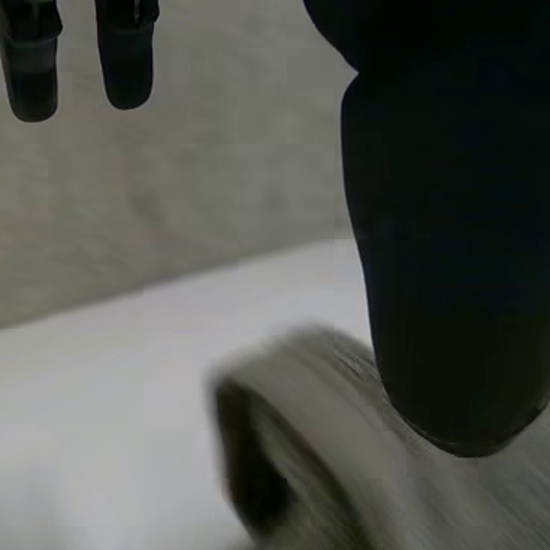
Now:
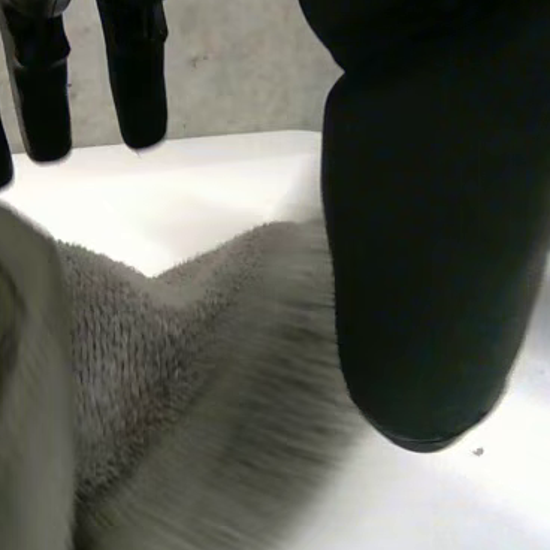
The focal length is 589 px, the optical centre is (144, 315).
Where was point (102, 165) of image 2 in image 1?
[318, 265]
